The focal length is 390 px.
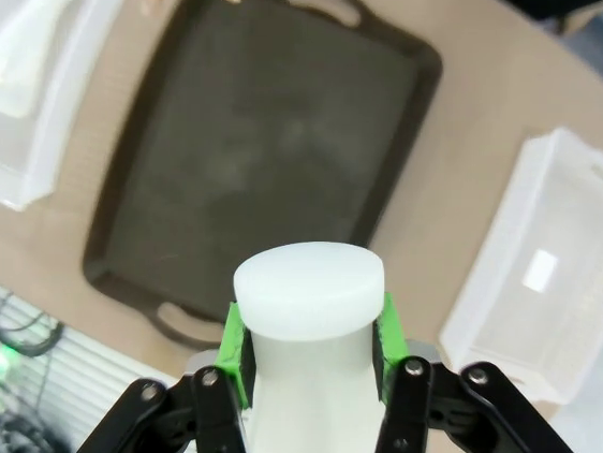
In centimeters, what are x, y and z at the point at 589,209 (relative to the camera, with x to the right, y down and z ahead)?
(39.3, -2.5, 42.8)

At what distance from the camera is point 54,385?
1.971 feet

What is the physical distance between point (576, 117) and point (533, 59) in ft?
0.323

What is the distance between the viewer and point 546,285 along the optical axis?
1.453ft

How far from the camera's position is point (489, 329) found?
1.477 feet

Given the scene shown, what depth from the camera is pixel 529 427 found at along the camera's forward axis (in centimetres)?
7.6

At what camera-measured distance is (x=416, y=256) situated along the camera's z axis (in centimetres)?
43.1

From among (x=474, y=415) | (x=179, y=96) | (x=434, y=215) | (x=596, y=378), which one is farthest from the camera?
(x=596, y=378)

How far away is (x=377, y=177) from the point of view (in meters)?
0.408

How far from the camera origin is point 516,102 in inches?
15.82

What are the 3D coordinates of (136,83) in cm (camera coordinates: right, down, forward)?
(-18.2, -15.8, 38.3)

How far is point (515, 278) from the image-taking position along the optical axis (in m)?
0.439

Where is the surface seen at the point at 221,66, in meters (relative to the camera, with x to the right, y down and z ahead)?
(-0.084, -0.169, 0.380)

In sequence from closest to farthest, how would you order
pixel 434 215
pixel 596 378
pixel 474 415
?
pixel 474 415 → pixel 434 215 → pixel 596 378

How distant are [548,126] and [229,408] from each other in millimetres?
488

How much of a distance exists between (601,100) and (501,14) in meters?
0.192

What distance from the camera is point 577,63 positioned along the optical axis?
39.3 cm

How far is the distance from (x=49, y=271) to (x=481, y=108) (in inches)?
21.98

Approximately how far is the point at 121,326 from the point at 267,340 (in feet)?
1.266

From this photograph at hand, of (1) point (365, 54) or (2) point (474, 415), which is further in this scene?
(1) point (365, 54)

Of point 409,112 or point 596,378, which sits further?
point 596,378

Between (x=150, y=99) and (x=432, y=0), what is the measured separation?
1.096 feet
